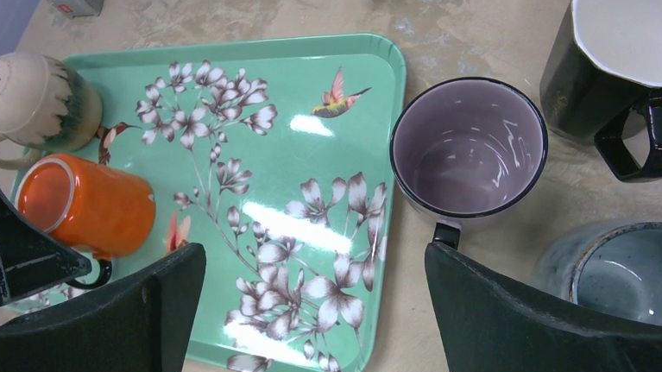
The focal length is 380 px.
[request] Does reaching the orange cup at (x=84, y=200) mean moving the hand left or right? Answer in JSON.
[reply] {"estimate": "left"}
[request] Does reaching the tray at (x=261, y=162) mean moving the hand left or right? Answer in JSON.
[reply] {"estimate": "left"}
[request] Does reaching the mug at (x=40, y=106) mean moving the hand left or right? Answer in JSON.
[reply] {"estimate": "left"}
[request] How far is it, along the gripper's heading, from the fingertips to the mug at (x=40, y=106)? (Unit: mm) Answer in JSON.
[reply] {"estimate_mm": 234}
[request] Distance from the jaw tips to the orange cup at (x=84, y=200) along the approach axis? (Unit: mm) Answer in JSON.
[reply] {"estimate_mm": 122}
